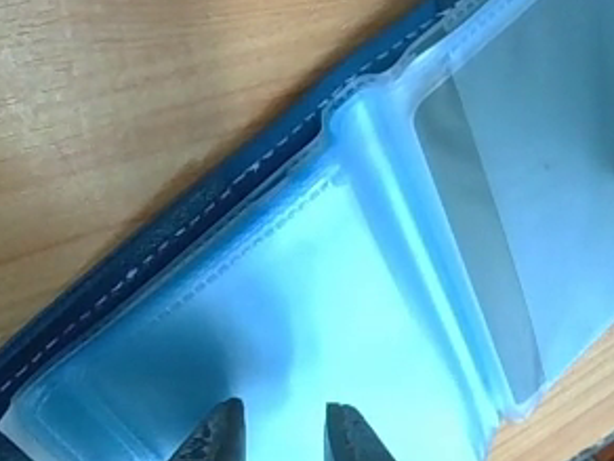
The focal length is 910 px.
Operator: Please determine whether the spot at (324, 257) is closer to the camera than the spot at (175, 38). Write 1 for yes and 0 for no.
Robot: 0
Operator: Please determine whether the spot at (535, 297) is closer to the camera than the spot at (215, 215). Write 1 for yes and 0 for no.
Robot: 0
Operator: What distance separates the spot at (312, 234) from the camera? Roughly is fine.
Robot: 15 centimeters, roughly.
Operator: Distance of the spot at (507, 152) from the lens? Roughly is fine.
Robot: 16 centimeters.
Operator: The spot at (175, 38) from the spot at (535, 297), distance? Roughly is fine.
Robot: They're about 10 centimeters apart.
